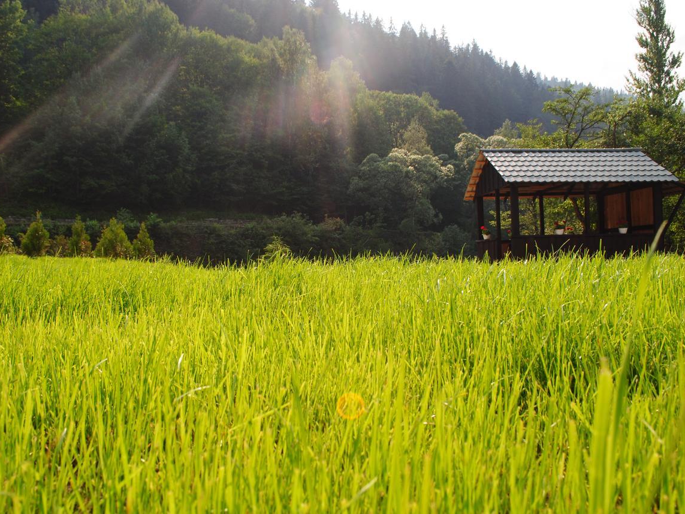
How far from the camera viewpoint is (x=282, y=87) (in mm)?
43060

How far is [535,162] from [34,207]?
1260 inches

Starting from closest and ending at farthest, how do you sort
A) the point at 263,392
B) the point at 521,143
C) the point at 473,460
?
the point at 473,460 → the point at 263,392 → the point at 521,143

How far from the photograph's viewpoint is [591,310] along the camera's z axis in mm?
2448

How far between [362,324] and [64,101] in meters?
40.8

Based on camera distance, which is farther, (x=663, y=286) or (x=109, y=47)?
(x=109, y=47)

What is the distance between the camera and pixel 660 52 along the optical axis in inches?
1387

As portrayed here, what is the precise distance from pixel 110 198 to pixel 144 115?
7.38m

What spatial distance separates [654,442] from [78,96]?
138ft

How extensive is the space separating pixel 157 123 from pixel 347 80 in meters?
18.8

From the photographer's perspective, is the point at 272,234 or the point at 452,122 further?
the point at 452,122

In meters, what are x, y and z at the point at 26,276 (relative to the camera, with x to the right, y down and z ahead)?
(-3.11, 0.19, 4.62)

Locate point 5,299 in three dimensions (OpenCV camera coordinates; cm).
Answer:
(-274, 35, 381)

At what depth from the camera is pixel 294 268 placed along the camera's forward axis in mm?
4560

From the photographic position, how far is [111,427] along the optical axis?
4.76 ft

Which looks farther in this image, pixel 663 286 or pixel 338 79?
pixel 338 79

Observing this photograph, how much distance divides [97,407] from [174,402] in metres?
0.22

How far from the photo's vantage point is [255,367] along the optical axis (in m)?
1.78

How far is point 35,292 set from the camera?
4.08 metres

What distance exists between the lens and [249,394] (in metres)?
1.66

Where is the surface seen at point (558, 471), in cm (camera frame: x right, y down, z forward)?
(48, 48, 107)

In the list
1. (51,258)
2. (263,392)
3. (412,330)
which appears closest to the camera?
(263,392)

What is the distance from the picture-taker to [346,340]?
210 cm
